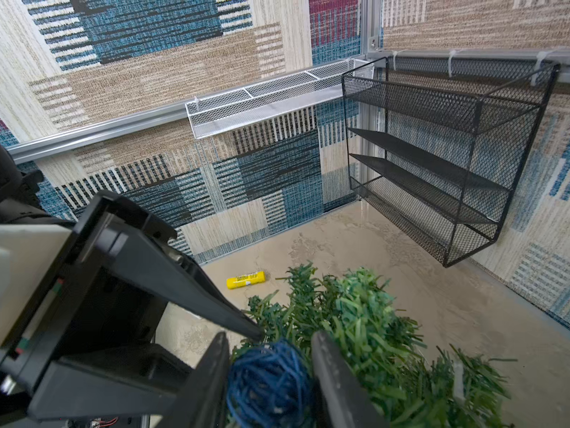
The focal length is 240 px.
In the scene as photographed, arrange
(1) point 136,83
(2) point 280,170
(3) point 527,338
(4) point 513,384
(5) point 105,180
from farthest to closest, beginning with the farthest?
(2) point 280,170 → (5) point 105,180 → (1) point 136,83 → (3) point 527,338 → (4) point 513,384

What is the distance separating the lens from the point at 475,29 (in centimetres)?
43.2

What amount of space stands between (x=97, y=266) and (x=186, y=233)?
643 millimetres

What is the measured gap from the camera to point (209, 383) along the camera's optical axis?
0.223ft

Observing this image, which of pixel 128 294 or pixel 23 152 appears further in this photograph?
pixel 23 152

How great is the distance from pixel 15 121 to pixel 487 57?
0.86 metres

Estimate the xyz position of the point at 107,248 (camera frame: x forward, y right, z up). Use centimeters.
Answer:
(11.0, -8.5, -1.5)

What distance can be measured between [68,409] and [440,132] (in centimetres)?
69.5

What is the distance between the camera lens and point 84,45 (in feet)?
1.43

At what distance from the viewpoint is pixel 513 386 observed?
394 mm

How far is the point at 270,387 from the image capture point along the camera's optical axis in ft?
0.29

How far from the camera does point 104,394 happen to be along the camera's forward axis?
0.10 metres

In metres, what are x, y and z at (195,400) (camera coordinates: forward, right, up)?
(0.062, -0.024, -0.046)

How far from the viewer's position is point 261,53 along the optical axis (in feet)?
1.86

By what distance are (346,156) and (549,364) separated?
603mm

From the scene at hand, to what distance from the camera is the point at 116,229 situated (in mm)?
114

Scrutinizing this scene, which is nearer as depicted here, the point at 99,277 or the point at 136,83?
the point at 99,277
